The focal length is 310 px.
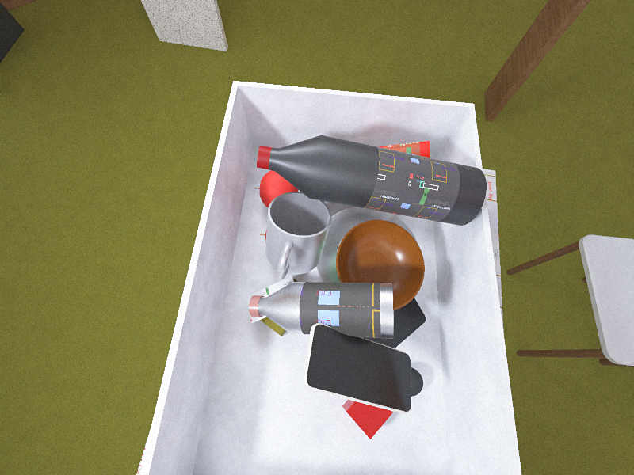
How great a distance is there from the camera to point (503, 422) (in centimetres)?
35.2

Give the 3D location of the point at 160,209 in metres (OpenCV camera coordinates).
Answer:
(-0.805, -0.145, 1.577)

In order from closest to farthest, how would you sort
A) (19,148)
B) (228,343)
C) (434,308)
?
(228,343) < (434,308) < (19,148)

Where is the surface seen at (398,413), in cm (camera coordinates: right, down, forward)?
(13.0, 28.3, 49.2)

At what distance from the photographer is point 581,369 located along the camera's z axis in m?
1.384

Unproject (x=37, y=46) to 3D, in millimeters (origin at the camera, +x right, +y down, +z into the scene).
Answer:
(-1763, -1208, 1936)

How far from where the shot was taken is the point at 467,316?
45.1 centimetres

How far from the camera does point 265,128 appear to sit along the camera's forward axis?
1.956ft

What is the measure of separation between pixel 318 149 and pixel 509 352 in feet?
4.858

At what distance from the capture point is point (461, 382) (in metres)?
0.451

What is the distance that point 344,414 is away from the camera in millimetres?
489

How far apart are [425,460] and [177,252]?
53.48 inches

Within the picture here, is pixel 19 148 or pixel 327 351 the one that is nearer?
pixel 327 351

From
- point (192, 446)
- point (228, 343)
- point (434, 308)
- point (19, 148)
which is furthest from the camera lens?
point (19, 148)

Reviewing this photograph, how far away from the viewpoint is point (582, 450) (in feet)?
4.175

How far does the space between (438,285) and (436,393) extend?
0.591 feet

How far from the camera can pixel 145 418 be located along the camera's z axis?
1.250 metres

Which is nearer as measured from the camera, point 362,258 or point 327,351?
point 327,351

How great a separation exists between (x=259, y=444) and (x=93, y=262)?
141.1 centimetres

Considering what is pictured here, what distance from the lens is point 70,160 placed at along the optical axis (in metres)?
1.657

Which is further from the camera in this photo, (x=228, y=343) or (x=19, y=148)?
(x=19, y=148)

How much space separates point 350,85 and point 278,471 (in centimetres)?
197.9

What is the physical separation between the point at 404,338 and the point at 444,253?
172 mm
